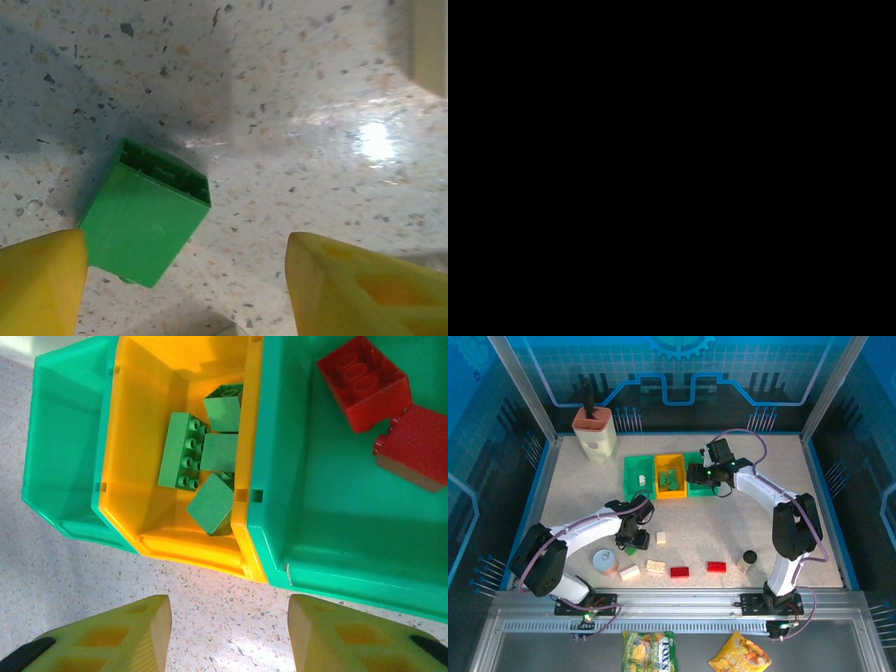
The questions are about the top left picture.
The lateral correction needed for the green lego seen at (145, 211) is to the left.
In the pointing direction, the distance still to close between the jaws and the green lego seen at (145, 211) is 18 millimeters.
